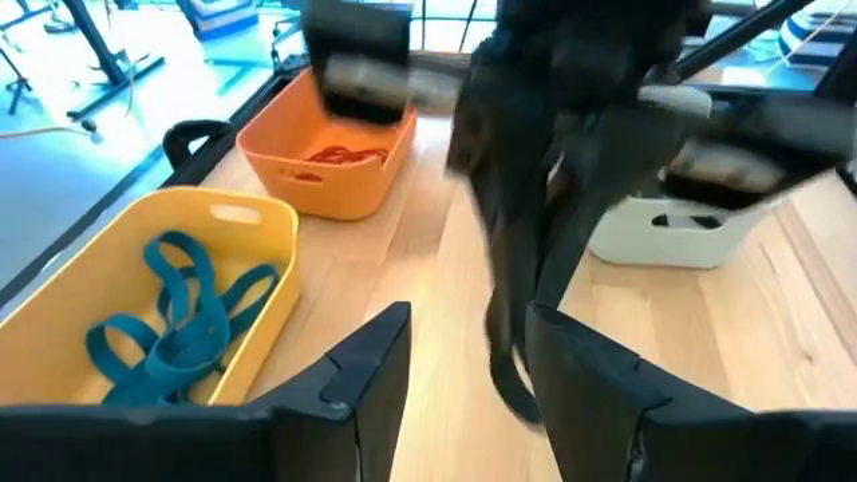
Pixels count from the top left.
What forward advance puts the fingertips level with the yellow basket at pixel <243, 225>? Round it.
Around 25 centimeters
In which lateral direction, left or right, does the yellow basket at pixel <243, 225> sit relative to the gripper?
Left
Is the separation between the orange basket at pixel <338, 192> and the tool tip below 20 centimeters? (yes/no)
No
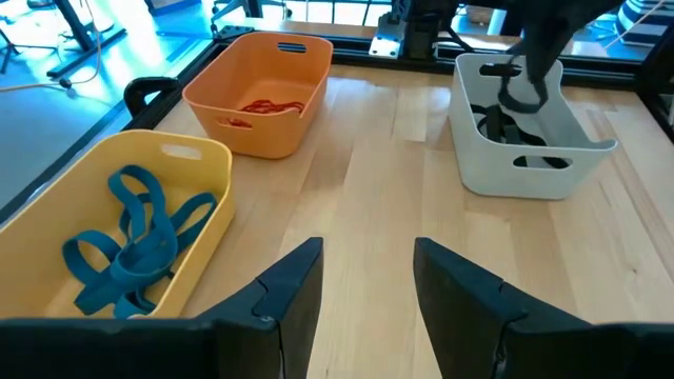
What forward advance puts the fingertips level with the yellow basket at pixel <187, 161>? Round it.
Around 26 centimeters
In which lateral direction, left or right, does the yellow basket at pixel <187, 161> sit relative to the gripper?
Left
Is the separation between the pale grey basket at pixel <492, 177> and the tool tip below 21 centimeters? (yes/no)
No
